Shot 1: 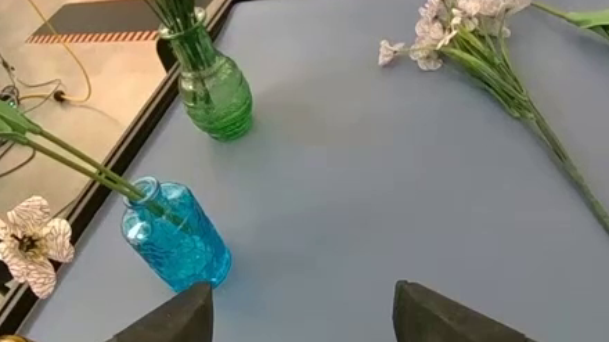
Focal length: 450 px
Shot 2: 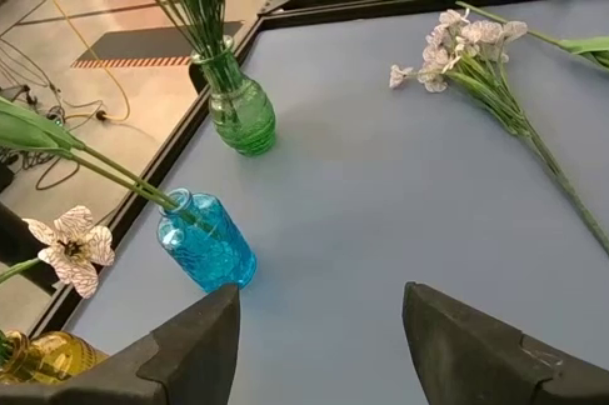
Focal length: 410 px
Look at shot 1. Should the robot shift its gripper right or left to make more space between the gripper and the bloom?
right
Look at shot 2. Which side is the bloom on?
left
